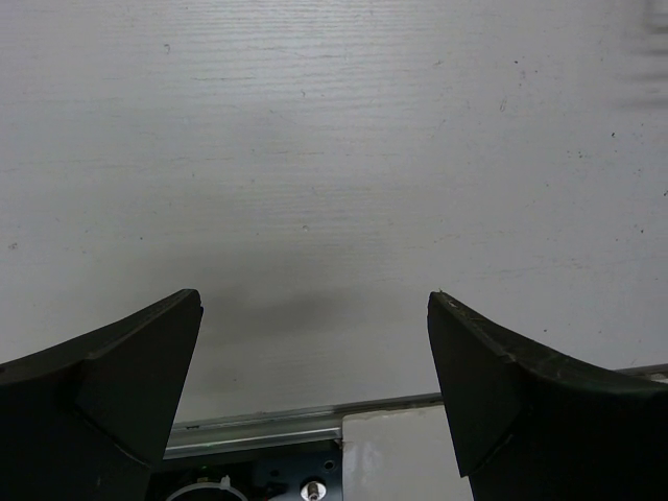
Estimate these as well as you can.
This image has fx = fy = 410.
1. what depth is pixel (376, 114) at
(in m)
0.243
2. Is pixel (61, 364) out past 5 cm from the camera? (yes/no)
Yes.
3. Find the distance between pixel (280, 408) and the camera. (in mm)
292
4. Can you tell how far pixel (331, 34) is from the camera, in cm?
22.7
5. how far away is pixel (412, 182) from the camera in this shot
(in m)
0.258
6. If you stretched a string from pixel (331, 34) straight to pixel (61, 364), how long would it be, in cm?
21.3
